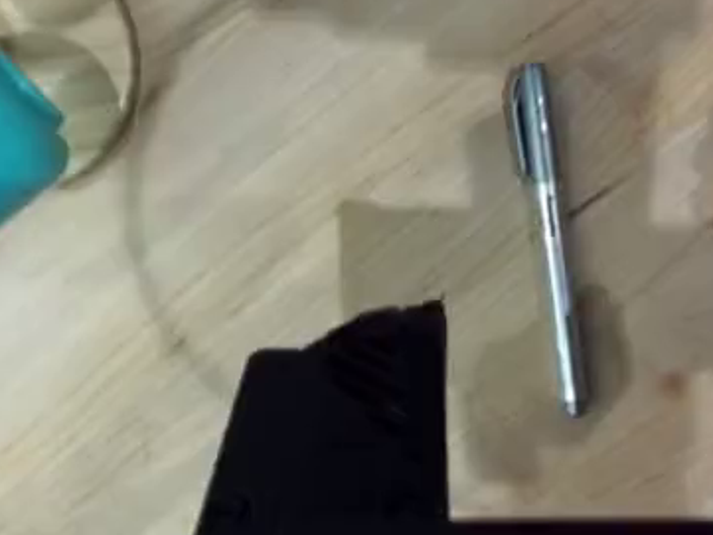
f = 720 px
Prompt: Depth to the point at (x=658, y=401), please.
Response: Close to 0.289 m.

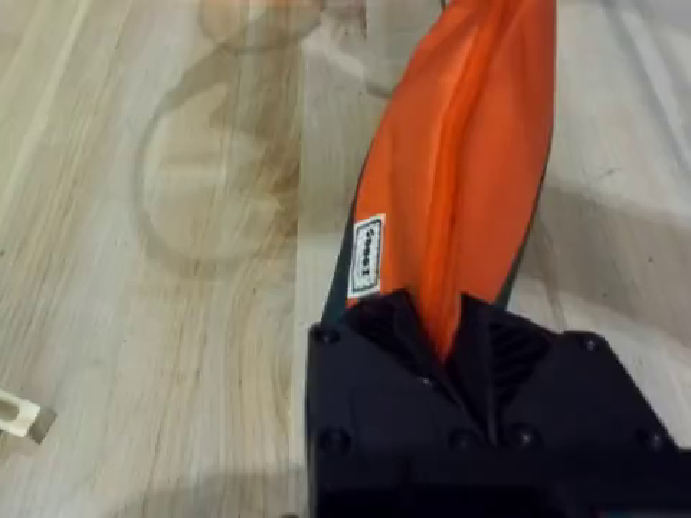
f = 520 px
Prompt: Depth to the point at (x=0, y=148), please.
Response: Close to 0.338 m.

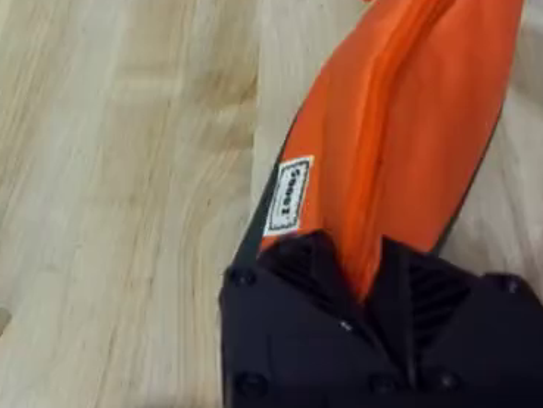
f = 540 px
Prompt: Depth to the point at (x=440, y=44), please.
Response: Close to 0.234 m.

